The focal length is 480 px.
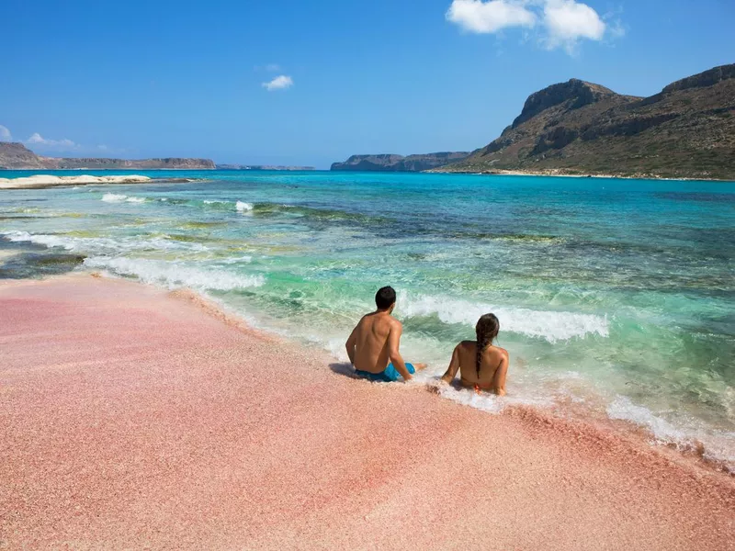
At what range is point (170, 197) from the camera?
43281mm

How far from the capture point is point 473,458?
4145 mm

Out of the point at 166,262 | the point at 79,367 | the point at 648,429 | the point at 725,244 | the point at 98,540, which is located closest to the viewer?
the point at 98,540

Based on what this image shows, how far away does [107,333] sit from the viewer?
730 cm

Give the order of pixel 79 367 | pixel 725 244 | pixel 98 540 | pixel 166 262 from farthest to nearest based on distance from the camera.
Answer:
1. pixel 725 244
2. pixel 166 262
3. pixel 79 367
4. pixel 98 540

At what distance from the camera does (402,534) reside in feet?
10.7

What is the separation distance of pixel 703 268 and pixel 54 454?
1536 centimetres

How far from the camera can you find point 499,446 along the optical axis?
14.2 feet

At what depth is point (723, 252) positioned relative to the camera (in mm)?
16328

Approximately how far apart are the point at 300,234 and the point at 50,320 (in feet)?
41.8

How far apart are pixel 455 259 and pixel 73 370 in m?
11.0

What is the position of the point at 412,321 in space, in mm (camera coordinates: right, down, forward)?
(813, 847, 8758)

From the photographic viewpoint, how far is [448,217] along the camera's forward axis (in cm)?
2788

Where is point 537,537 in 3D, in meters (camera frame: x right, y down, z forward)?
(1.15, 1.77, 3.25)

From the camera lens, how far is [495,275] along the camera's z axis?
1247 centimetres

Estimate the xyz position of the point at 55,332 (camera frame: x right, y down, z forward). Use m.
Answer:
(-4.75, 0.88, 7.32)

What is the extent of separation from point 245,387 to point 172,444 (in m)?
1.33

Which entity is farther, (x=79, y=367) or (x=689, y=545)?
(x=79, y=367)

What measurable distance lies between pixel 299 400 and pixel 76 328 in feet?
15.0

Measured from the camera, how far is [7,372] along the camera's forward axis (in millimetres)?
5648

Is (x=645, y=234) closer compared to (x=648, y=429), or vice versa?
(x=648, y=429)

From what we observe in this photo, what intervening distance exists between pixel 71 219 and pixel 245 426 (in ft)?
83.7
